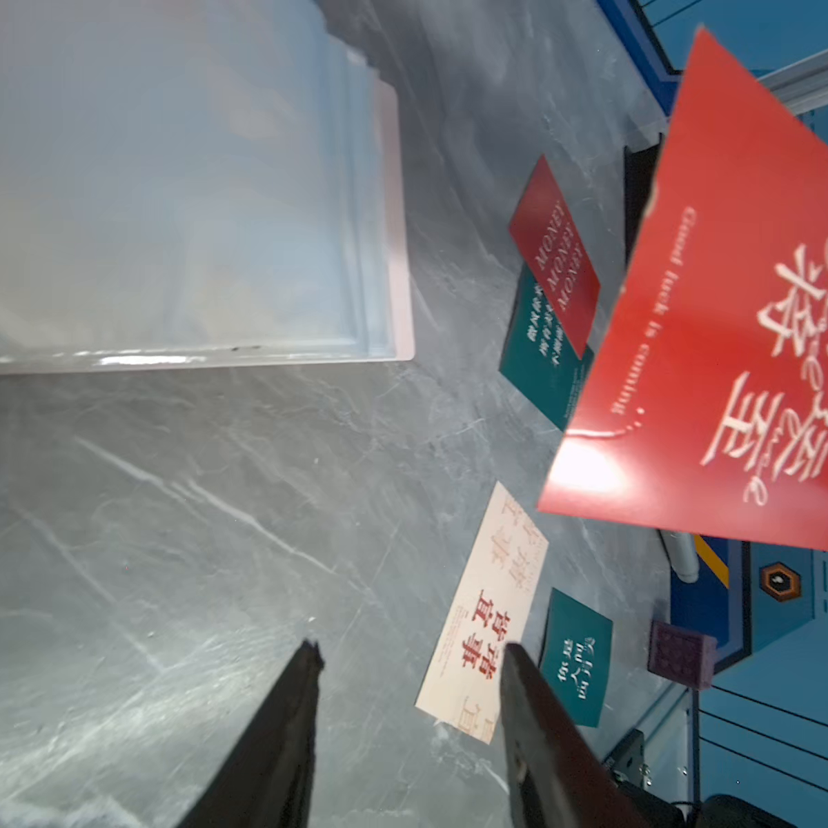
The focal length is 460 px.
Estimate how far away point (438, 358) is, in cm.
28.7
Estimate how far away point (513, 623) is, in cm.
34.0
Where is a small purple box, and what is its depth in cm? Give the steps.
Location: (682, 655)
Opposite edges: (673, 681), (688, 630)
Size in the image = sqrt((688 - 673)^2 + (681 - 630)^2) = 53 px
Actual size ≈ 5.7 cm
Depth = focal length * actual size / size in the image = 460 * 5.7 / 53 = 49.5 cm
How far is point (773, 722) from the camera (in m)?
0.597
